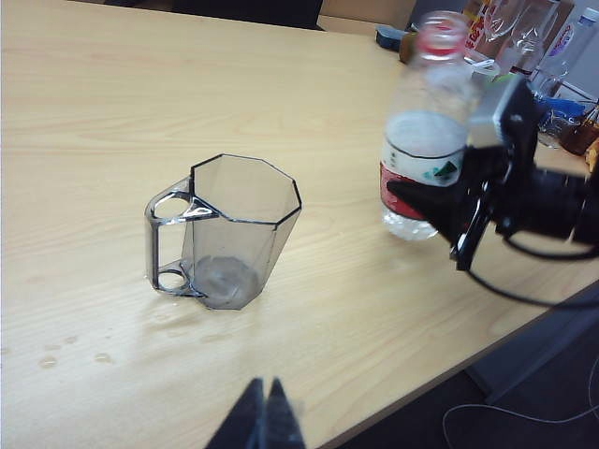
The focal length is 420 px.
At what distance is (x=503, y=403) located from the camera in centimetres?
135.3

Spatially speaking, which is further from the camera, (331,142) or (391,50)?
(391,50)

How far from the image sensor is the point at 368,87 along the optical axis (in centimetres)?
85.4

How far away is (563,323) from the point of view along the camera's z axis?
1.12 meters

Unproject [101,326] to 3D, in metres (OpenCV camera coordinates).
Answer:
(-0.146, 0.072, 0.303)

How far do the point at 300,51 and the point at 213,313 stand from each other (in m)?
0.71

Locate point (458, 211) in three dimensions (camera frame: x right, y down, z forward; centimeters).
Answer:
(13.1, -1.2, 36.9)

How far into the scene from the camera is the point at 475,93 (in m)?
0.37

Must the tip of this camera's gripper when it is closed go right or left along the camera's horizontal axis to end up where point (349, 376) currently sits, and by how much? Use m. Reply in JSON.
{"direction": "right", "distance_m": 0.042}

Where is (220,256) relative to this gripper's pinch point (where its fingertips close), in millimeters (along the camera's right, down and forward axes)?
(-53, -16, 206)

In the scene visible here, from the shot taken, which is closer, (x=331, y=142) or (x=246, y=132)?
(x=246, y=132)

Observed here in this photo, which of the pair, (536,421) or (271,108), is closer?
(271,108)

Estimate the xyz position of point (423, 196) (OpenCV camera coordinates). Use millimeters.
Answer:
(109, -27, 400)

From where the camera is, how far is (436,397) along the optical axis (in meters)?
1.30

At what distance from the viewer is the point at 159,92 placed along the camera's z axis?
587mm

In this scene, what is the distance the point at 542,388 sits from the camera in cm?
144.8

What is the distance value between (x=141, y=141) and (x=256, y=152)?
0.448 feet

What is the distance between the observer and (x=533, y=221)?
0.35 metres

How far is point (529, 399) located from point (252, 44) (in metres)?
1.37

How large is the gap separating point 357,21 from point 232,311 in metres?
1.71

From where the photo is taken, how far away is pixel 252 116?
0.61 meters

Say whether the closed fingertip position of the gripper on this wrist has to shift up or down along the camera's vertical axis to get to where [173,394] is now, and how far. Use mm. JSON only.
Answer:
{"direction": "down", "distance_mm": 74}

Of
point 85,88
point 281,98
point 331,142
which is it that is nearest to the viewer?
point 85,88

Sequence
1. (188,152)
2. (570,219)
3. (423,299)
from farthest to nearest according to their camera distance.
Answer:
1. (188,152)
2. (423,299)
3. (570,219)

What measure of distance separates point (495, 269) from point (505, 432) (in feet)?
3.39

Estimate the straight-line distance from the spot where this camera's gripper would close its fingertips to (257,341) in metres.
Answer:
0.24

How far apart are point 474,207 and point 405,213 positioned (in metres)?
0.09
